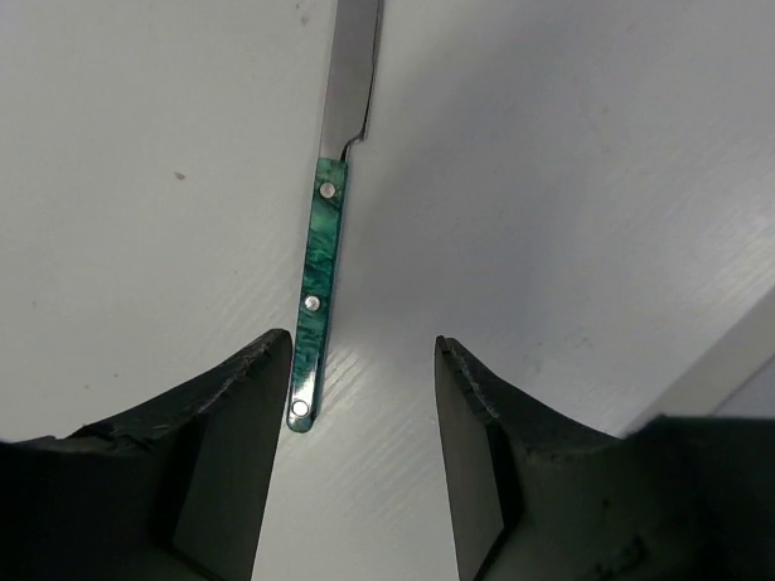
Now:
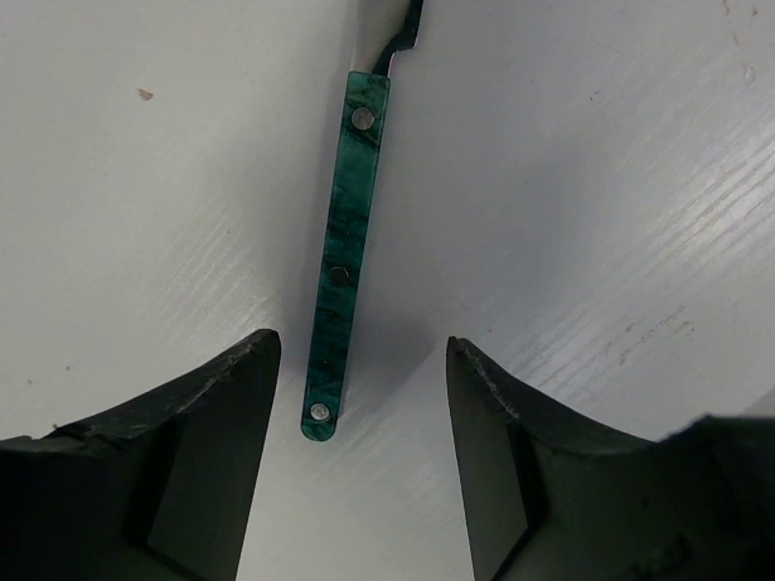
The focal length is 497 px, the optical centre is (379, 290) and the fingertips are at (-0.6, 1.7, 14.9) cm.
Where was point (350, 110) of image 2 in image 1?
[319, 184]
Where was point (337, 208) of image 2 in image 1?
[311, 253]
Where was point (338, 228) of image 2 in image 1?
[312, 267]
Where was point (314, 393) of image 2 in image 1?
[296, 393]
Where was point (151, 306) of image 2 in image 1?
[178, 328]
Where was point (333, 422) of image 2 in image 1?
[311, 417]
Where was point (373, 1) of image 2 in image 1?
[338, 109]
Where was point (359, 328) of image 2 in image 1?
[330, 343]
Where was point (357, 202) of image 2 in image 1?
[325, 248]
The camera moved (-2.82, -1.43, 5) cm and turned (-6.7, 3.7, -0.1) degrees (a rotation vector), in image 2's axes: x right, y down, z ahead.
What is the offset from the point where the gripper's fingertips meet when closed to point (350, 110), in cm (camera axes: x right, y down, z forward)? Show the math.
In image 1: (319, 184)
Lens distortion: small
Without the rotation = (319, 184) rotated by (6.7, -3.7, 0.1) degrees = (284, 120)
Shift in x = 284 - 350 = -66 px
Pixels from centre = 284 - 379 = -95 px
Depth = (focal length * move right - pixels from centre * move ahead) / shift = (497 * (-2.82) - (-95) * 5) / (-66) = (-1401.54 - (-475)) / (-66) = -926.54 / (-66) = 14.0 cm
Right of the camera = (x - centre x) * depth / focal length = (350 - 379) * 14.0 / 497 = -0.8 cm
Down from the camera = (y - centre y) * depth / focal length = (110 - 290) * 14.0 / 497 = -5.1 cm
Offset = (right, down, depth) - fingertips = (-0.8, -5.1, 14.0) - (-0.6, 1.7, 14.9) = (-0.2, -6.8, -0.9) cm
Between the fingers? no
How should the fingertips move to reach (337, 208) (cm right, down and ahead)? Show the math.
In image 1: (311, 253)
Lens distortion: small
Without the rotation = (311, 253) rotated by (6.7, -3.7, 0.1) degrees = (277, 193)
Shift in x = 277 - 337 = -60 px
Pixels from centre = 277 - 379 = -102 px
Depth = (focal length * move right - pixels from centre * move ahead) / shift = (497 * (-2.82) - (-102) * 5) / (-60) = (-1401.54 - (-510)) / (-60) = -891.54 / (-60) = 14.9 cm
Right of the camera = (x - centre x) * depth / focal length = (337 - 379) * 14.9 / 497 = -1.3 cm
Down from the camera = (y - centre y) * depth / focal length = (208 - 290) * 14.9 / 497 = -2.5 cm
Offset = (right, down, depth) - fingertips = (-1.3, -2.5, 14.9) - (-0.6, 1.7, 14.9) = (-0.7, -4.2, 0.0) cm
Between the fingers? no
